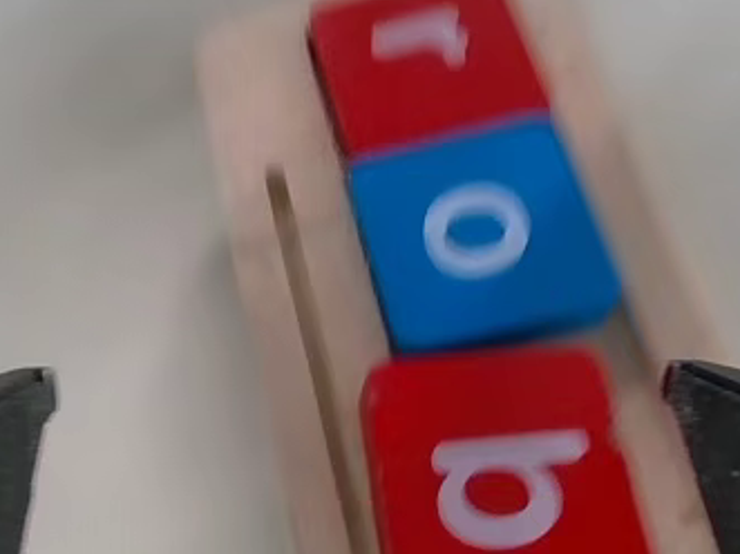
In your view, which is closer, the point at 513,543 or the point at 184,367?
the point at 513,543

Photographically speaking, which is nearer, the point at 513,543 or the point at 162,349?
the point at 513,543

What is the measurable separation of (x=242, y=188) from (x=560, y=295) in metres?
0.05

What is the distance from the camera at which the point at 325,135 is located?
0.14m

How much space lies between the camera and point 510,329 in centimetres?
11.2

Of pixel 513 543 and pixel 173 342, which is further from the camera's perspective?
pixel 173 342

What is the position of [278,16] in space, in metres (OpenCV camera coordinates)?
(-0.016, -0.044, 0.150)

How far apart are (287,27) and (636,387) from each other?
80 mm

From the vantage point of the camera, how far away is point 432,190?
121 mm

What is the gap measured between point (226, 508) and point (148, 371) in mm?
26

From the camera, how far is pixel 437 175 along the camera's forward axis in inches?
4.80

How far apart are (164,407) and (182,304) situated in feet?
0.06

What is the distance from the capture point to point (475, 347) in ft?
0.37

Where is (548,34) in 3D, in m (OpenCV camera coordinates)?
(0.029, -0.040, 0.148)

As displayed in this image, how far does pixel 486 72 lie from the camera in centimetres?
13.0

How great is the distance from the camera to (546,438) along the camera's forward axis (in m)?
0.10

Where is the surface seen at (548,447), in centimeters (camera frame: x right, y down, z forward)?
(2.1, 2.0, 10.2)

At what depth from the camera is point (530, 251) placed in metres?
0.12

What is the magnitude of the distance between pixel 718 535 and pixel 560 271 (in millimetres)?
37

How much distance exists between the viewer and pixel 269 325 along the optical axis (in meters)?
0.13
